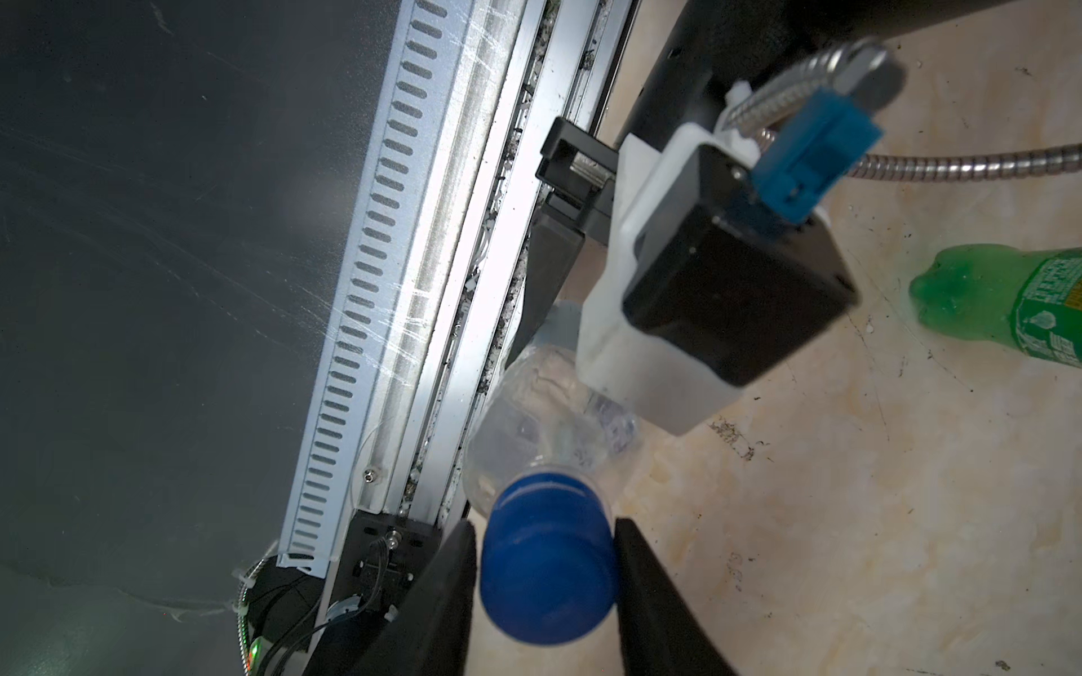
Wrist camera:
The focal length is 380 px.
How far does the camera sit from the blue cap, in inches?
3.1

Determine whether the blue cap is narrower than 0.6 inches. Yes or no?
No

